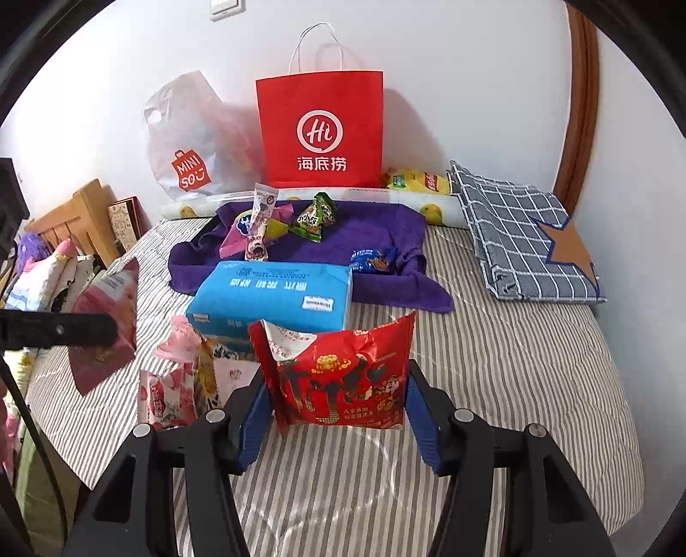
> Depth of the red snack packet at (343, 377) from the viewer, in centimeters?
8.8 cm
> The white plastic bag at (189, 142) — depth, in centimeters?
38.9 cm
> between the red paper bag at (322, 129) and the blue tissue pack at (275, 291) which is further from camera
the red paper bag
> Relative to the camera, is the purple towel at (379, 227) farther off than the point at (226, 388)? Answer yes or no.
yes
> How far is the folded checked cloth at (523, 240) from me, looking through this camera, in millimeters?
347 mm
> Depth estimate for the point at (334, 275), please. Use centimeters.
25.4 cm
